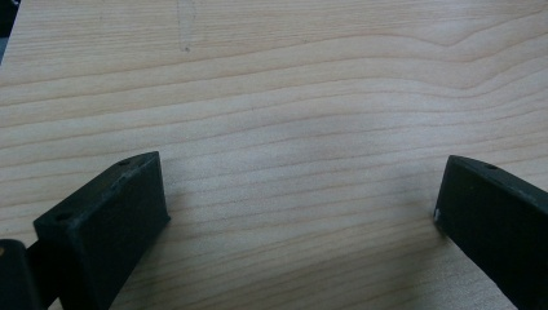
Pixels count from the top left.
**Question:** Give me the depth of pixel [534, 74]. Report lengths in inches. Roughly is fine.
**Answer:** It's roughly 5in from the lens.

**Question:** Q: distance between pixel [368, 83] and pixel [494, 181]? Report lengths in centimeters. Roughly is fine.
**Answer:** Estimated: 7cm.

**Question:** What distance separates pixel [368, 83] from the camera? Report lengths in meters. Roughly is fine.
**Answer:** I'd estimate 0.12m.

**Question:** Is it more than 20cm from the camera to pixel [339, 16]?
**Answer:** No.

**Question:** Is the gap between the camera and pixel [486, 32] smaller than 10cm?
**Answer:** No.

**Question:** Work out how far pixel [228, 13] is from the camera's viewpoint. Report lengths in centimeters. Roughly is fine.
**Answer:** Somewhere near 14cm.

